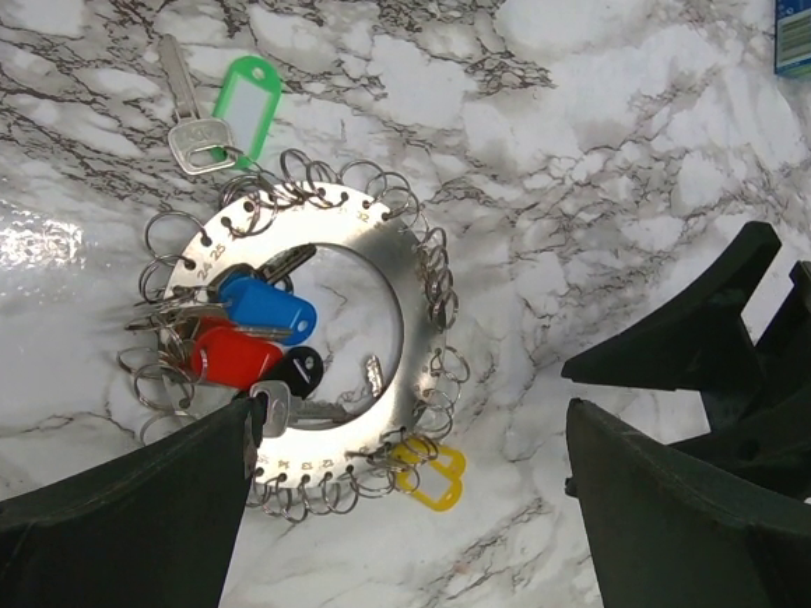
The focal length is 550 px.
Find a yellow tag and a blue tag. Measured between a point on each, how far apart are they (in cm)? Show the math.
Yellow tag: at (448, 464), depth ≈ 30.4 cm
Blue tag: at (255, 304), depth ≈ 22.4 cm
Offset in the image plane ≈ 11.6 cm
Depth offset = 30.4 - 22.4 = 8.0 cm
Straight-line distance = √(offset in the image plane² + depth offset²) = √(11.6² + 8.0²) = 14.1 cm
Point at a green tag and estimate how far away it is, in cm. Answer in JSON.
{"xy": [252, 87], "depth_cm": 23.1}
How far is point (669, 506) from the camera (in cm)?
8.6
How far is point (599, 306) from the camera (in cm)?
37.3
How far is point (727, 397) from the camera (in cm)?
27.3
